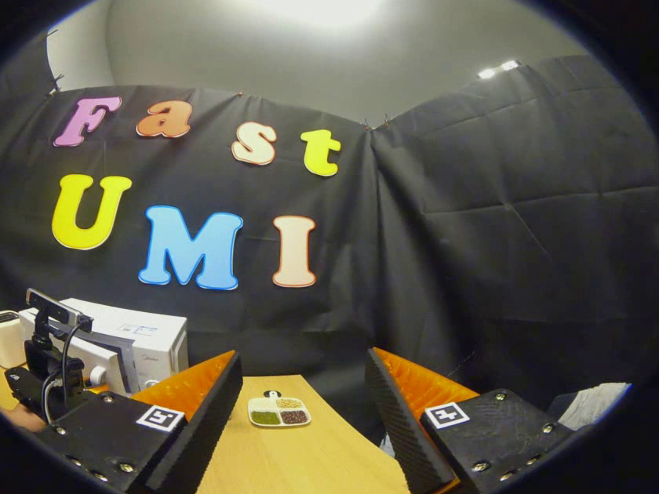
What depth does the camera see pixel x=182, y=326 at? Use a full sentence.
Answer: From the viewpoint of this photo, pixel x=182, y=326 is 563mm away.
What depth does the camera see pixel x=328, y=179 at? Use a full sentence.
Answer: From the viewpoint of this photo, pixel x=328, y=179 is 1051mm away.
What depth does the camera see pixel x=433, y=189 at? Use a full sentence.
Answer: From the viewpoint of this photo, pixel x=433, y=189 is 811mm away.
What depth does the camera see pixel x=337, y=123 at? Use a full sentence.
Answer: From the viewpoint of this photo, pixel x=337, y=123 is 1129mm away.
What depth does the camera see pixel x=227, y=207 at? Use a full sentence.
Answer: From the viewpoint of this photo, pixel x=227, y=207 is 829mm away.
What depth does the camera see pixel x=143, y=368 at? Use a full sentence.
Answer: From the viewpoint of this photo, pixel x=143, y=368 is 337mm away.
